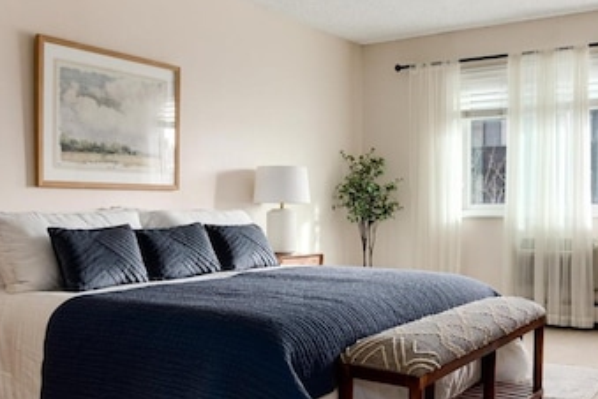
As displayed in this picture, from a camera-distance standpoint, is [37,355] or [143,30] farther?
[143,30]

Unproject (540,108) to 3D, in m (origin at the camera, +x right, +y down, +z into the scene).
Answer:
(2.01, -0.76, 5.61)

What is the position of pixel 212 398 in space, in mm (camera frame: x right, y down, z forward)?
(-283, 655, 2264)

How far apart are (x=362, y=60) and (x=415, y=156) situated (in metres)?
1.15

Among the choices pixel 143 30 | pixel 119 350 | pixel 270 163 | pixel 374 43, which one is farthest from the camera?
pixel 374 43

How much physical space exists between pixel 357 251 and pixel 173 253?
3061 mm

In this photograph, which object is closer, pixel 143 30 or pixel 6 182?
pixel 6 182

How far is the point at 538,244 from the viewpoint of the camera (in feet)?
18.3

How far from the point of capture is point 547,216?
555 centimetres

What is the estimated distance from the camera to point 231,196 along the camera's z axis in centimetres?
515

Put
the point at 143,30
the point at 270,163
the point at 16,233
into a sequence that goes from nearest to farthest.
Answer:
the point at 16,233
the point at 143,30
the point at 270,163

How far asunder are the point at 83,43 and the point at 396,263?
3555mm

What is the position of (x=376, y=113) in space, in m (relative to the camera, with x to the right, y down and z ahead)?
(0.76, -0.83, 6.64)

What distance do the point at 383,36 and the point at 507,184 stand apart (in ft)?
5.94

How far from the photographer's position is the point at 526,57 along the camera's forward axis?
571 cm

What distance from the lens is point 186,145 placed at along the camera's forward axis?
479 cm

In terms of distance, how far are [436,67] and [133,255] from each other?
368 centimetres

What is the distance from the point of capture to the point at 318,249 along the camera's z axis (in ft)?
20.2

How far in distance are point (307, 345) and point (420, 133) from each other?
4239mm

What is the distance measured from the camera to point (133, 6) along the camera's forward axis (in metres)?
4.44

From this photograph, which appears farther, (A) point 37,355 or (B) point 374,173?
(B) point 374,173

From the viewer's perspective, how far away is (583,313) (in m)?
5.37

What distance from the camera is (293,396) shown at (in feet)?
6.96
